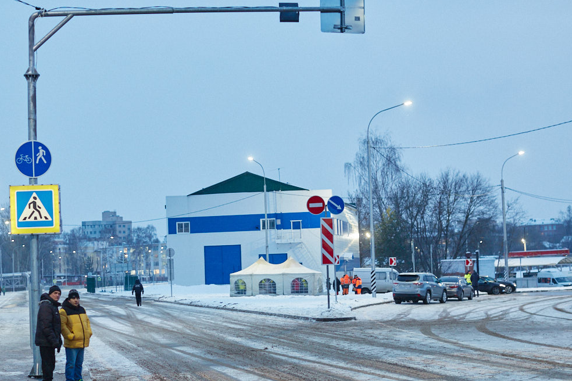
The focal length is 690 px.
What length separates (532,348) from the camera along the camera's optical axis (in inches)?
578

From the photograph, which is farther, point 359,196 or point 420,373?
point 359,196

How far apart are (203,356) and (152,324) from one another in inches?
430

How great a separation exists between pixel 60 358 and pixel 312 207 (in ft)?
41.0

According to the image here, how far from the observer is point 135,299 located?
53.5m

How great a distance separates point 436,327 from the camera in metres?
21.2

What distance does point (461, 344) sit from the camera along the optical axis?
15.9 m

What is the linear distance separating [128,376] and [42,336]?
2.28 metres

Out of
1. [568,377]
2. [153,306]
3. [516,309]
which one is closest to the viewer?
[568,377]

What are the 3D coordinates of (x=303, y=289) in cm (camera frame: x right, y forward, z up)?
(111, 4353, -623)

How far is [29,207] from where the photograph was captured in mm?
11887

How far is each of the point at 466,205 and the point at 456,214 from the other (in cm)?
138

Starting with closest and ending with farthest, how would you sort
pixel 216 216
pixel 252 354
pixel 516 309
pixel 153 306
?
1. pixel 252 354
2. pixel 516 309
3. pixel 153 306
4. pixel 216 216

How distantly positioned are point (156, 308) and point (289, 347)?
2272cm

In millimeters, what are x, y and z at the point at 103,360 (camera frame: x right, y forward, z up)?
(-3923, 14726, -3651)

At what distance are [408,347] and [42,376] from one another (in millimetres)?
7826

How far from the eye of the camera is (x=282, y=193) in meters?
69.5

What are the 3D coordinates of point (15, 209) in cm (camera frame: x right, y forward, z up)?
(-467, 1184, -33)

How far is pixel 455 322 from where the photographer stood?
2329 cm

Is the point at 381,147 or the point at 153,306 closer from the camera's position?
the point at 153,306

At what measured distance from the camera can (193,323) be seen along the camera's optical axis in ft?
83.1

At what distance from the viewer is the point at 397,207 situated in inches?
2851
